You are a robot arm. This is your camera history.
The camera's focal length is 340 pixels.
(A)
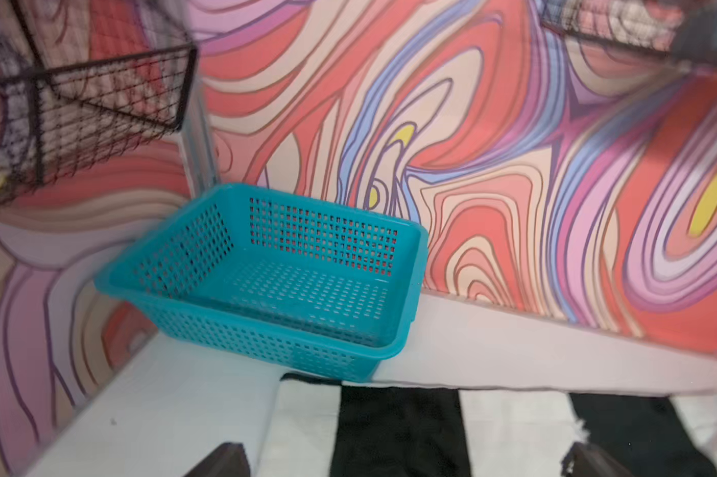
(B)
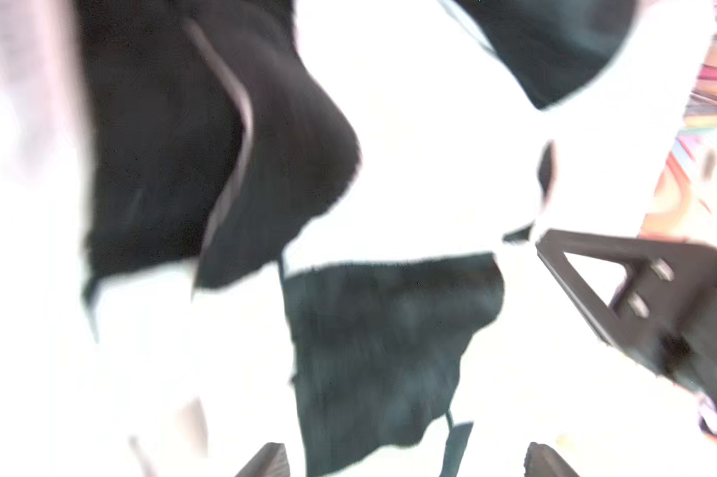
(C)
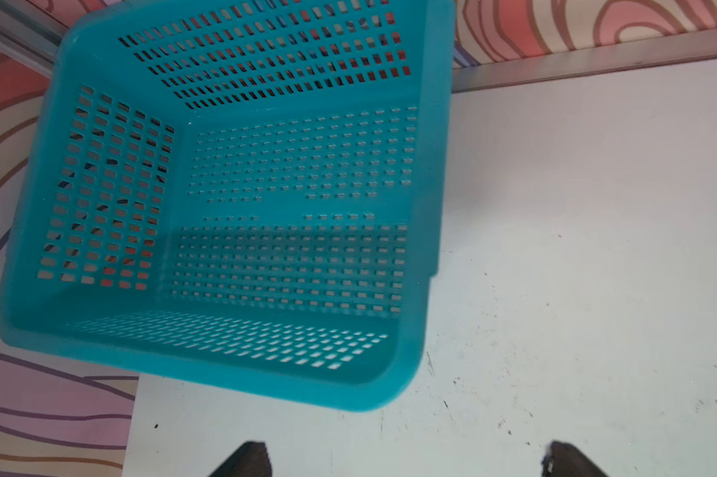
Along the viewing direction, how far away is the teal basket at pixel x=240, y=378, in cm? 18.2
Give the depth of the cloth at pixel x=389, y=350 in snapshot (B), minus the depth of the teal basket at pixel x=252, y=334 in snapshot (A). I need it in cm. -17.7
